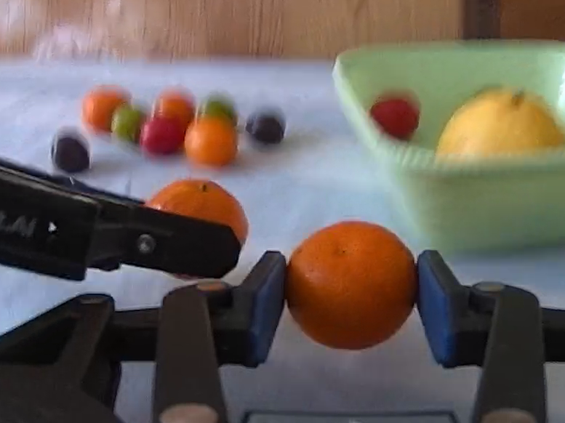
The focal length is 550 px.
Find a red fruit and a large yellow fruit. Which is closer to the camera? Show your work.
Red fruit: pixel (395, 113), depth ≈ 31.9 cm
Large yellow fruit: pixel (499, 123), depth ≈ 21.9 cm
Comparison: 21.9 < 31.9
Closer: large yellow fruit
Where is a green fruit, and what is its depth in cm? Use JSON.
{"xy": [128, 119], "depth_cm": 33.7}
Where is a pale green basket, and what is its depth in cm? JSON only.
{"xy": [499, 195], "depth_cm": 20.0}
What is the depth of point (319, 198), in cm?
28.0
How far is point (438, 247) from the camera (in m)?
0.226
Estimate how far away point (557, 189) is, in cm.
20.3
